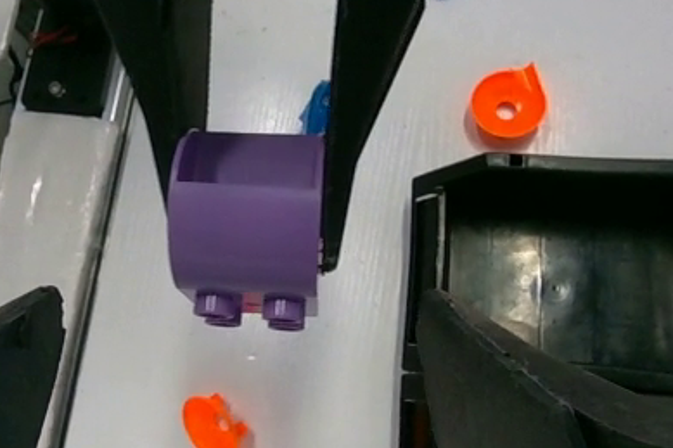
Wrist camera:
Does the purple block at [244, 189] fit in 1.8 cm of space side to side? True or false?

false

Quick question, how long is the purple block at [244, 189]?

approximately 4.4 cm

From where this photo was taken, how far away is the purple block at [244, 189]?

approximately 14.2 cm

